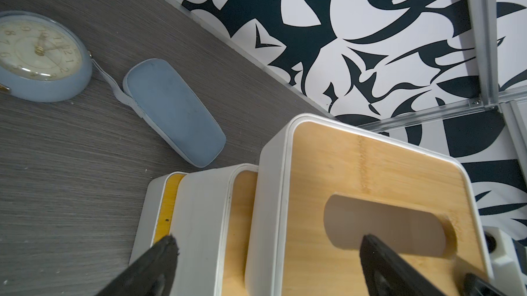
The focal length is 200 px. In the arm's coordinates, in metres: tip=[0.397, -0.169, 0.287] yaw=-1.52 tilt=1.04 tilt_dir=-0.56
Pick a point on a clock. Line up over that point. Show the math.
Clock: at (34, 56)
Where the gripper would land: (151, 223)
Offset right in the picture ≈ -0.128 m
Offset up in the picture ≈ 0.156 m
Picture right, in the arm's axes = (cos(yaw), sin(yaw)) = (cos(-1.52), sin(-1.52)) = (0.051, -0.999)
Picture up, in the arm's axes = (-sin(yaw), cos(yaw)) = (0.999, 0.051)
Move = offset right × picture right + offset up × picture up = -0.128 × (0.051, -0.999) + 0.156 × (0.999, 0.051) = (0.149, 0.136) m
Goal = tip + move = (0.397, -0.169) + (0.149, 0.136) = (0.546, -0.033) m
Length of the move = √(0.149² + 0.136²) = 0.202 m
Lined up before moving (within 0.02 m)? 0.202 ≥ 0.02, so no
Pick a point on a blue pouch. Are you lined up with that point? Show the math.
Blue pouch: at (174, 111)
Where the gripper would land: (151, 223)
Offset right in the picture ≈ 0.017 m
Offset up in the picture ≈ 0.149 m
Picture right, in the arm's axes = (cos(yaw), sin(yaw)) = (cos(-1.52), sin(-1.52)) = (0.051, -0.999)
Picture up, in the arm's axes = (-sin(yaw), cos(yaw)) = (0.999, 0.051)
Move = offset right × picture right + offset up × picture up = 0.017 × (0.051, -0.999) + 0.149 × (0.999, 0.051) = (0.150, -0.009) m
Goal = tip + move = (0.397, -0.169) + (0.150, -0.009) = (0.547, -0.178) m
Length of the move = √(0.150² + (-0.009)²) = 0.150 m
Lined up (within 0.02 m)? 0.150 ≥ 0.02, so no
